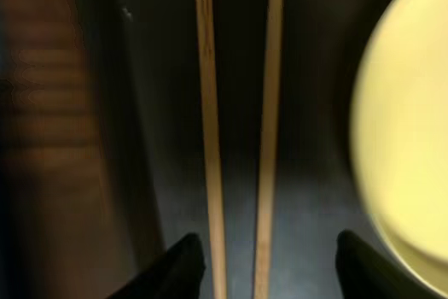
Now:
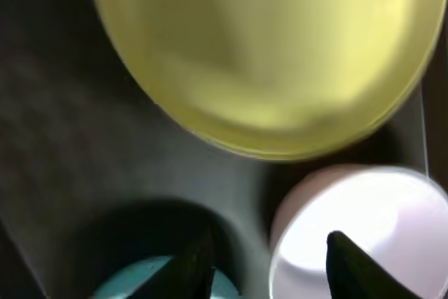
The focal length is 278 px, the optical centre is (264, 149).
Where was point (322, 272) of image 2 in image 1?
on the gripper
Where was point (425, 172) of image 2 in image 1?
out of view
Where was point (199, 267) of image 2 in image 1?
on the gripper
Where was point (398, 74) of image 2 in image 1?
out of view
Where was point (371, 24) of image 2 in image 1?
out of view
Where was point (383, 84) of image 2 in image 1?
out of view
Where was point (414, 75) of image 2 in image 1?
out of view
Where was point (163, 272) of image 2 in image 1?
on the gripper
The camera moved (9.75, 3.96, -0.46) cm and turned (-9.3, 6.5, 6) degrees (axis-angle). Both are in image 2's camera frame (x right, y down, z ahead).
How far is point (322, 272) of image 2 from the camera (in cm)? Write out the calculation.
In image 1: it moves with the camera, so can't triangulate
Depth by eye ≈ 7.3 cm
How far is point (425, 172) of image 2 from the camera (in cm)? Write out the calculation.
In image 1: out of view, so can't triangulate
Depth by eye ≈ 20.4 cm
